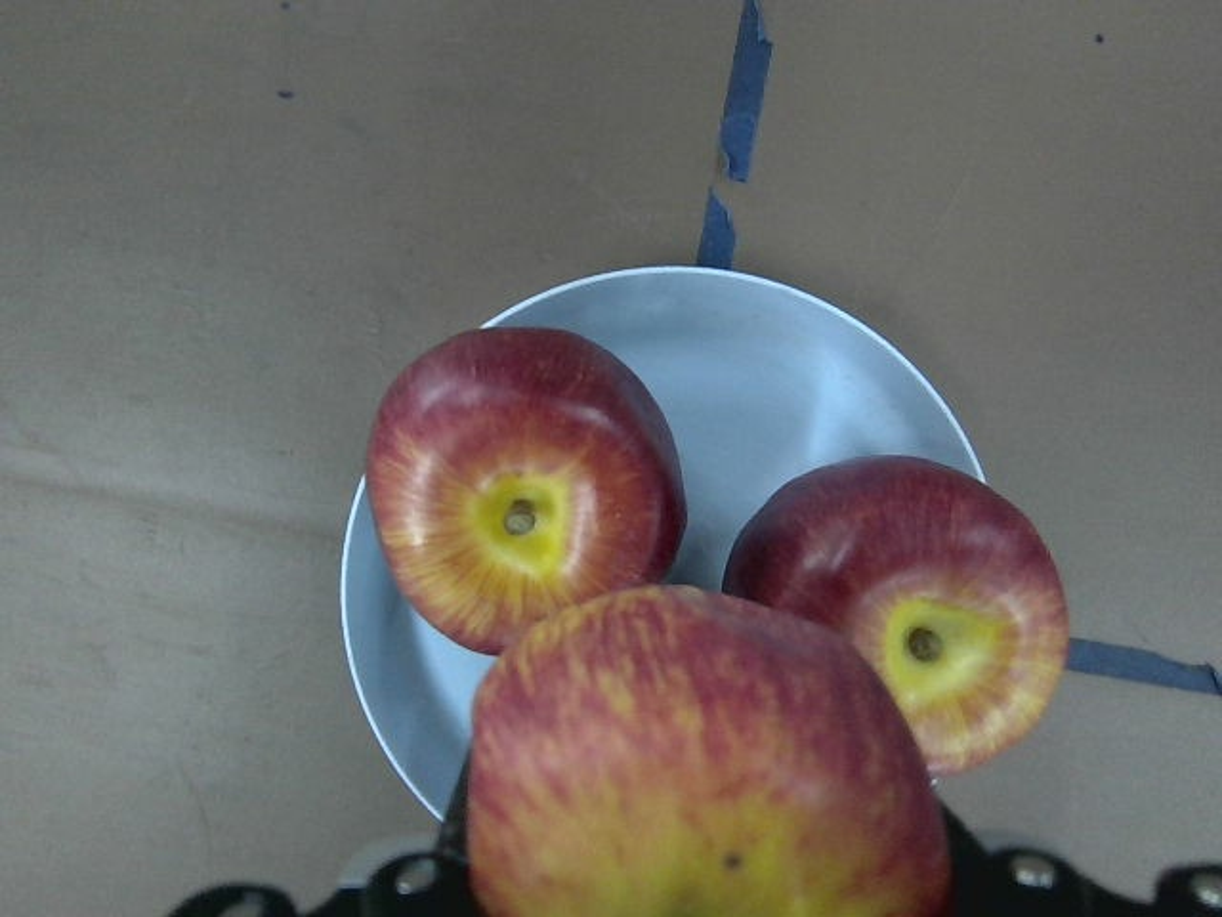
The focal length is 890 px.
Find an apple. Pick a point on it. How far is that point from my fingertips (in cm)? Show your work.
Where the fingertips would meet: at (680, 780), depth: about 16.0 cm
Apple: at (690, 753), depth: about 11.4 cm
Ahead = object depth - fingertip depth = 11.4 - 16.0 = -4.6 cm
Right of the fingertips: about -0.2 cm
Down from the fingertips: about -2.0 cm
Distance = sqrt(ahead^2 + right^2 + down^2) = sqrt((-4.6)^2 + (-0.2)^2 + (-2.0)^2) = 5.0 cm
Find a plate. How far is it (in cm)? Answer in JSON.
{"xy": [774, 386], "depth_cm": 25.1}
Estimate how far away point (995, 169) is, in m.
0.249
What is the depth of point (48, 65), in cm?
24.8
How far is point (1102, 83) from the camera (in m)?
0.245
